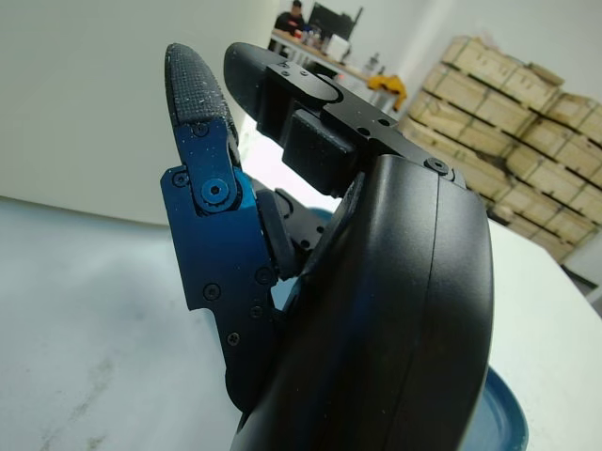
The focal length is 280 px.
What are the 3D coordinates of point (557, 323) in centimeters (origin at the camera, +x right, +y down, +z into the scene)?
(34.0, 13.2, 35.2)

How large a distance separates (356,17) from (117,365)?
3.913 m

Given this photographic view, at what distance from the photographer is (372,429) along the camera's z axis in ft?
0.145

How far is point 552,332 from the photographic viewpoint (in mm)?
332

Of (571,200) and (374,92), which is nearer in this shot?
(571,200)

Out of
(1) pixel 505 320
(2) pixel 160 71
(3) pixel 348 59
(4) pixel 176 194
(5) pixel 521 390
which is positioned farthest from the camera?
(3) pixel 348 59

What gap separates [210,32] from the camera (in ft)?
0.465

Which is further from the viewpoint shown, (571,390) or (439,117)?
(439,117)

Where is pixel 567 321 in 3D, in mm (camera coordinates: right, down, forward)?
(372, 136, 369)

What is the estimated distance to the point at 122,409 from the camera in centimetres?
12.0

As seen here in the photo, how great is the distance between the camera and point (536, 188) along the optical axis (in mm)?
2728

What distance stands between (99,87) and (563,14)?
389.0cm

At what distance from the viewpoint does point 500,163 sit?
285.2 cm

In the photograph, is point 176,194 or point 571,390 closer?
point 176,194

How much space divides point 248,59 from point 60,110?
11.9 cm

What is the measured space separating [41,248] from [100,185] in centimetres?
4.7

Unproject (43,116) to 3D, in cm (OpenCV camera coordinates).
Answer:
(-13.2, -5.5, 14.9)

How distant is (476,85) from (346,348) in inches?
133.52

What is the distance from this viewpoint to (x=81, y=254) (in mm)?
166

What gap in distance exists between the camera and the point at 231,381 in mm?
72

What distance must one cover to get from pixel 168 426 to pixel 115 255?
103 millimetres

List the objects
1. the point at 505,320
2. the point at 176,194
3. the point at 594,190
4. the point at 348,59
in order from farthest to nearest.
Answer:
the point at 348,59 → the point at 594,190 → the point at 505,320 → the point at 176,194

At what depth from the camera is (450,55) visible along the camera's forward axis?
2727 mm
